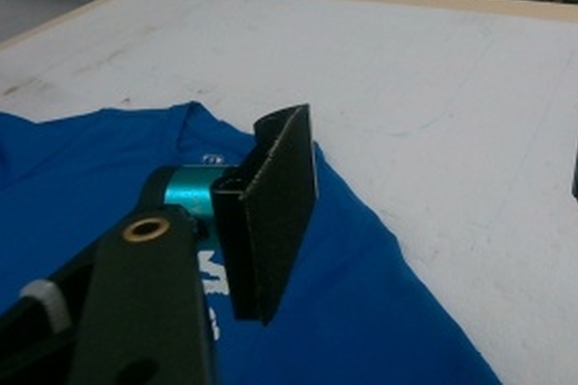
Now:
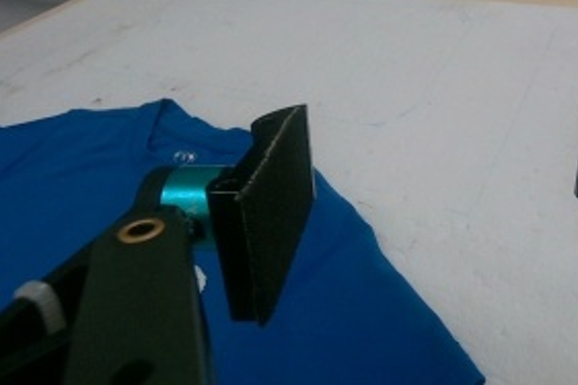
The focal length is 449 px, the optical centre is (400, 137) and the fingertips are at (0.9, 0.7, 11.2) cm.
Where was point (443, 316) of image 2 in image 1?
[464, 326]
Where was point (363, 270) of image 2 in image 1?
[386, 279]
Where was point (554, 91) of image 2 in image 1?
[574, 109]
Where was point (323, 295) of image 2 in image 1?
[348, 301]
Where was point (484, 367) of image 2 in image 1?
[504, 378]
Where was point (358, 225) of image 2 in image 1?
[382, 234]
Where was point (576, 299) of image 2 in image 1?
out of view
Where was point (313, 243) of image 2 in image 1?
[338, 250]
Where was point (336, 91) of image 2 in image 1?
[359, 100]
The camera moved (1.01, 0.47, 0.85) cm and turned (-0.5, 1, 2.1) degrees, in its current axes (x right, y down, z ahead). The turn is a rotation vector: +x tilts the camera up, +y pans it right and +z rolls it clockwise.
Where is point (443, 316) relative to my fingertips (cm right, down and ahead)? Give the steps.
Match in image 1: (464, 326)
Lens distortion: small
Corrected for the turn = (464, 326) rotated by (0.5, -1, -2.1) degrees = (463, 319)
Disparity in x = 463 − 443 = 20 px
Pixels from centre = 463 − 400 = 63 px
Depth = (focal length × move right − pixels from centre × move ahead) ÷ disparity = (449 × 1.01 − 63 × 0.85) ÷ 20 = (453.49 − 53.55) ÷ 20 = 399.94 ÷ 20 = 20.0 cm
Right of the camera = (x − centre x) × depth ÷ focal length = (443 − 400) × 20.0 ÷ 449 = 1.9 cm
Down from the camera = (y − centre y) × depth ÷ focal length = (316 − 137) × 20.0 ÷ 449 = 8.0 cm
Offset = (right, down, depth) − fingertips = (1.9, 8.0, 20.0) − (0.9, 0.7, 11.2) = (1.0, 7.3, 8.8) cm
Is that point where the fingertips would close? no
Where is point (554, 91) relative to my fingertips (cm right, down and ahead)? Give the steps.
Match in image 1: (574, 109)
Lens distortion: small
Corrected for the turn = (574, 109) rotated by (0.5, -1, -2.1) degrees = (564, 99)
Disparity in x = 564 − 554 = 10 px
Pixels from centre = 564 − 400 = 164 px
Depth = (focal length × move right − pixels from centre × move ahead) ÷ disparity = (449 × 1.01 − 164 × 0.85) ÷ 10 = (453.49 − 139.4) ÷ 10 = 314.09 ÷ 10 = 31.4 cm
Right of the camera = (x − centre x) × depth ÷ focal length = (554 − 400) × 31.4 ÷ 449 = 10.8 cm
Down from the camera = (y − centre y) × depth ÷ focal length = (91 − 137) × 31.4 ÷ 449 = -3.2 cm
Offset = (right, down, depth) − fingertips = (10.8, -3.2, 31.4) − (0.9, 0.7, 11.2) = (9.9, -3.9, 20.2) cm
Is that point where the fingertips would close? no
